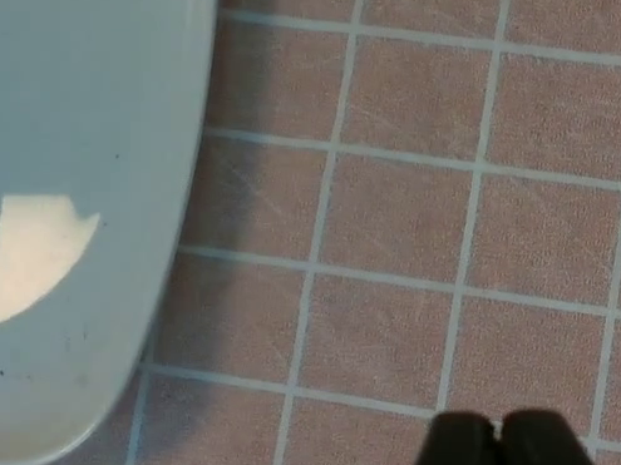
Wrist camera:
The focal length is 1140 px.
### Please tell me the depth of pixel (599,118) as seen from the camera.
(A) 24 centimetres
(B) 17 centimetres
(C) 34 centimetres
C

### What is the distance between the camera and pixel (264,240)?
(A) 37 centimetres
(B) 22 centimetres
A

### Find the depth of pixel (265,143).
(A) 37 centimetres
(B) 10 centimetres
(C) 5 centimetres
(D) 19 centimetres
A

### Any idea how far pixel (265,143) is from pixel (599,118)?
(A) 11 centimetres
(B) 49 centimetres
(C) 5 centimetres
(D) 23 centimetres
A

